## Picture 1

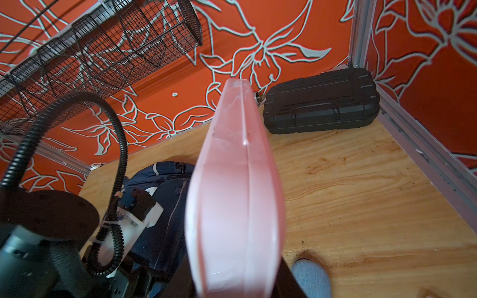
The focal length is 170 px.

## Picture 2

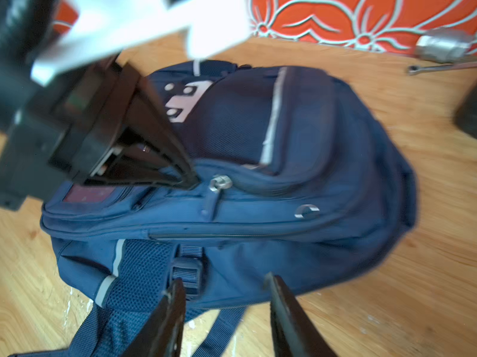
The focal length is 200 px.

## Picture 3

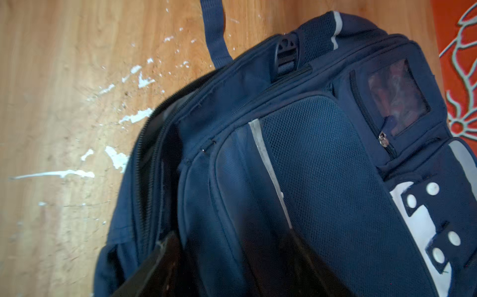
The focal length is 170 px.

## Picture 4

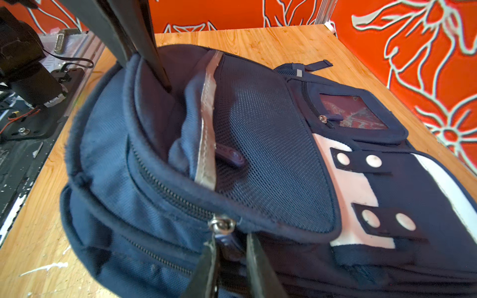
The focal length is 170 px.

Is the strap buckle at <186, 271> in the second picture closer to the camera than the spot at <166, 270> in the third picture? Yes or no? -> No.
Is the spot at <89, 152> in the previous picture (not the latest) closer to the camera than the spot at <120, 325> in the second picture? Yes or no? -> Yes.
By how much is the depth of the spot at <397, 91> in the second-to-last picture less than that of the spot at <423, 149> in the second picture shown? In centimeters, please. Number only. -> 8.1
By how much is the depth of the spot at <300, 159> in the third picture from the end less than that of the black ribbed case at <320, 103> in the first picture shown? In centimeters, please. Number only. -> 23.4
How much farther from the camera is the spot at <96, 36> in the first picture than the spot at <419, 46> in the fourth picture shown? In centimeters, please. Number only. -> 6.3
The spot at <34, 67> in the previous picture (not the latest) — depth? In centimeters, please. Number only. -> 14.1
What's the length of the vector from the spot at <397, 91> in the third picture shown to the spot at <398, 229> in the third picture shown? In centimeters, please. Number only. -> 16.3
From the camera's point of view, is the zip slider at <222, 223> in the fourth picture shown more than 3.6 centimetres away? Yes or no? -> Yes.
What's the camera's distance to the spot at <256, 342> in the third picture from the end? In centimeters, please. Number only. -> 22.4
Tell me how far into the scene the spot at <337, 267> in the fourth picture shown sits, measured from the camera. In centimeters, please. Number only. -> 12.1
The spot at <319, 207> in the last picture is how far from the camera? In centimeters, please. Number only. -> 10.8
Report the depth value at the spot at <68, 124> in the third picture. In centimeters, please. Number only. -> 14.4
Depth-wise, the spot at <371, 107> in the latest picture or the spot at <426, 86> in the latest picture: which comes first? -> spot at <371, 107> in the latest picture
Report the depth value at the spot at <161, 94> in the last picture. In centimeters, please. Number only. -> 9.5
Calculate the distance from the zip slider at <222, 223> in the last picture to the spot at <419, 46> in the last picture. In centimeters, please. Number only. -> 55.1
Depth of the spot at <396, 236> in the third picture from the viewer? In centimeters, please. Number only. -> 16.1
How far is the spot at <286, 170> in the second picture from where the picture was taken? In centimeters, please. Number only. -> 14.6
